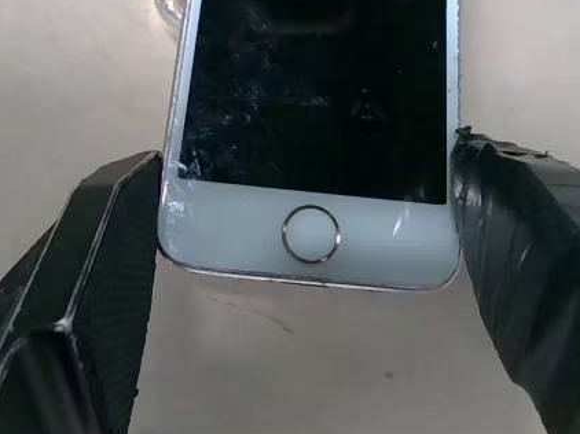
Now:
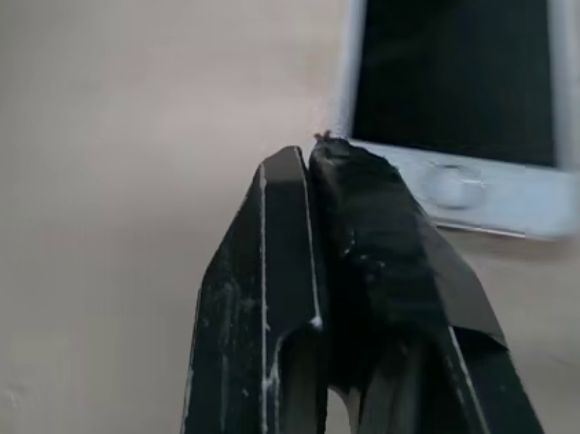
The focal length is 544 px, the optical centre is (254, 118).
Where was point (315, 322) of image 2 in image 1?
on the gripper
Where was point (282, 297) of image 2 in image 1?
on the gripper
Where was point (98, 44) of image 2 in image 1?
out of view
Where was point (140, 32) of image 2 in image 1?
out of view
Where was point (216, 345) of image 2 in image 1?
on the gripper
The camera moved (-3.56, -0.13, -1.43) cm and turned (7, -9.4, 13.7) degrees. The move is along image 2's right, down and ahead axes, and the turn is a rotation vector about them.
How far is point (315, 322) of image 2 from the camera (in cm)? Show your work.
In image 1: it moves with the camera, so can't triangulate
Depth ~ 5.7 cm
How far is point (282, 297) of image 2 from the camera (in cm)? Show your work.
In image 1: it moves with the camera, so can't triangulate
Depth ~ 5.9 cm
